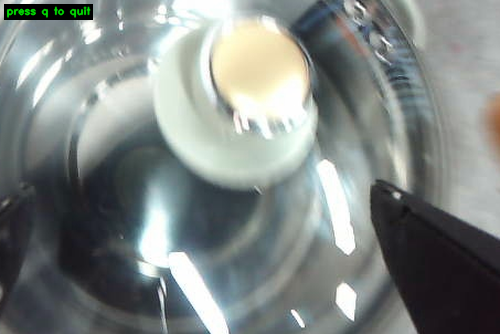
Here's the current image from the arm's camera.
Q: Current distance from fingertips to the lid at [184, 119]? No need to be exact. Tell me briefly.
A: Distance from the claw tips to the lid at [184, 119] is estimated at 6 cm.
